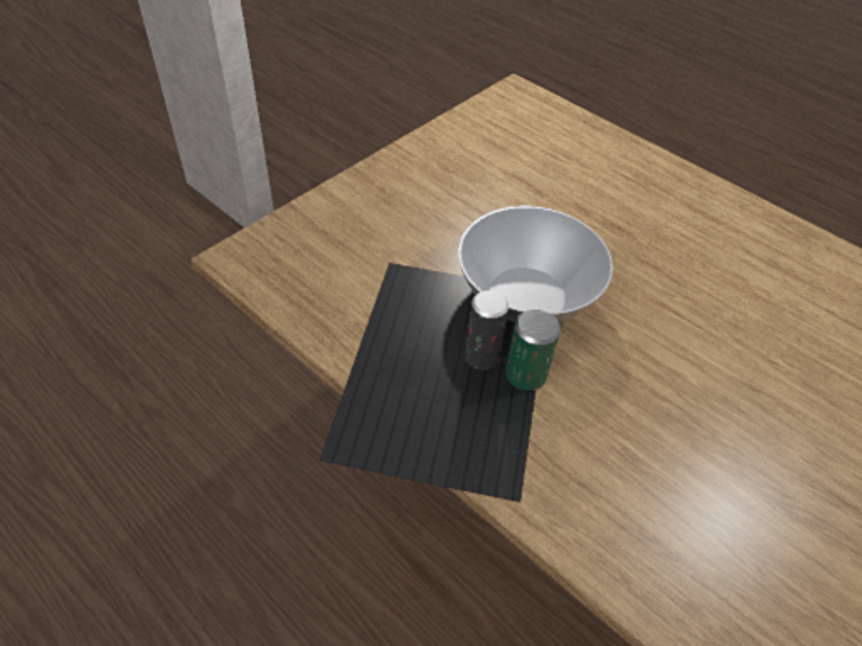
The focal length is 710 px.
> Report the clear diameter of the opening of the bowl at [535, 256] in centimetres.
Roughly 24cm
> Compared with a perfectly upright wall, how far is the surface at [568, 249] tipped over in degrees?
Roughly 34 deg
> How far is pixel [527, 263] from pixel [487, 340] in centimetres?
Roughly 26cm
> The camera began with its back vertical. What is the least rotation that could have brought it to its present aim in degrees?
Roughly 49 deg
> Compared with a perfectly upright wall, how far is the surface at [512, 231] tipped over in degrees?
Roughly 31 deg
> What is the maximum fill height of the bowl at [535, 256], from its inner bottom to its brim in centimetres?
Roughly 9cm
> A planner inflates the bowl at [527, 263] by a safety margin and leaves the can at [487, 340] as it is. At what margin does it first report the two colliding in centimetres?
Roughly 1cm
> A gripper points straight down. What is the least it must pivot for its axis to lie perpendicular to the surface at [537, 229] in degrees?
Roughly 60 deg
